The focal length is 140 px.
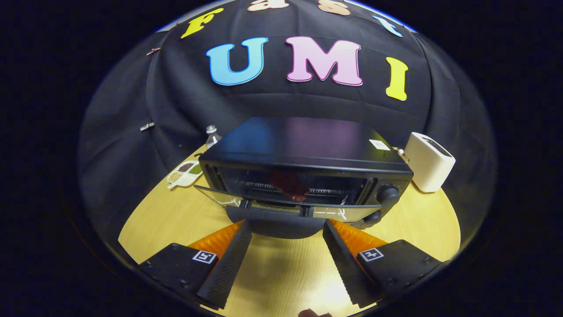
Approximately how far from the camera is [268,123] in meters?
0.299

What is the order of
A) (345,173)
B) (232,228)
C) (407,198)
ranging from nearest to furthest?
(232,228)
(345,173)
(407,198)

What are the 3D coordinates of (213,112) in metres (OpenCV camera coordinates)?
(-0.394, -0.326, 0.668)

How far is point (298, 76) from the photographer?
0.564m

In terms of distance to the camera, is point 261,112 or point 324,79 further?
point 261,112

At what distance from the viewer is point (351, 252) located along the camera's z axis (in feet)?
0.251

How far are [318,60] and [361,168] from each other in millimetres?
672

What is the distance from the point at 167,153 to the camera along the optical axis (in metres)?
0.674

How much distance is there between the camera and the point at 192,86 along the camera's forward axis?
55.5 centimetres

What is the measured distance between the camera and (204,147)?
2.098 ft

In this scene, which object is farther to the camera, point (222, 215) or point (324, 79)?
point (324, 79)

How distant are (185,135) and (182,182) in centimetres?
47.9

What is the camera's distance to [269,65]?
53.3 cm

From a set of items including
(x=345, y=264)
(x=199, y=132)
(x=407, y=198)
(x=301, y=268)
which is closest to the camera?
(x=345, y=264)

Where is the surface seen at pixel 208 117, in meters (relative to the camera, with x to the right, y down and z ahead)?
(-0.429, -0.299, 0.680)

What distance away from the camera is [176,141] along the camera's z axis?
0.692 metres

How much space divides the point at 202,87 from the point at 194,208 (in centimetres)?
69.7

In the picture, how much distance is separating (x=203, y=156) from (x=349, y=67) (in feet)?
2.480

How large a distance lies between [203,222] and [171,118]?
0.746 meters

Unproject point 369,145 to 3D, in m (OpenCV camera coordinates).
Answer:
(0.139, -0.037, 0.211)

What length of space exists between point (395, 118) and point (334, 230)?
2.850 ft

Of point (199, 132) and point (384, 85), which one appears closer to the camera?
point (384, 85)

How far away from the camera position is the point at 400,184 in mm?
160
